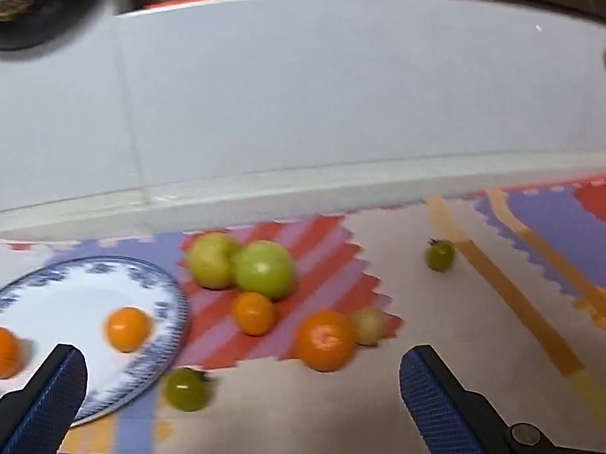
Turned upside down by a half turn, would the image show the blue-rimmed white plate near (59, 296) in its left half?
no

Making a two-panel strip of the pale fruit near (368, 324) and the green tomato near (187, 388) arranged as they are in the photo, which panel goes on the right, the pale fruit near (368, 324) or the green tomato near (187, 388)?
the pale fruit

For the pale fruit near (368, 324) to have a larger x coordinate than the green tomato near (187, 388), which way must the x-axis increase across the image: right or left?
right

